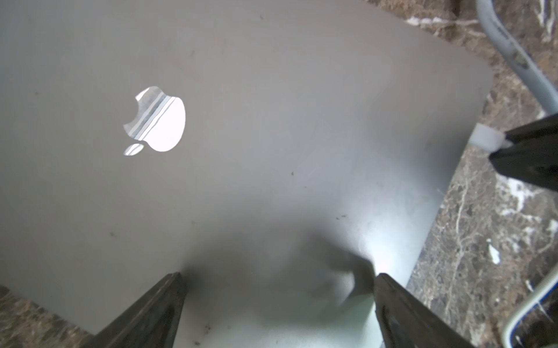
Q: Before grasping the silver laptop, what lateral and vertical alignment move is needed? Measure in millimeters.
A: Left: 33 mm, then up: 57 mm.
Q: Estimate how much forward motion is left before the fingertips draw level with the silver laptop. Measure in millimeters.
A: Approximately 43 mm.
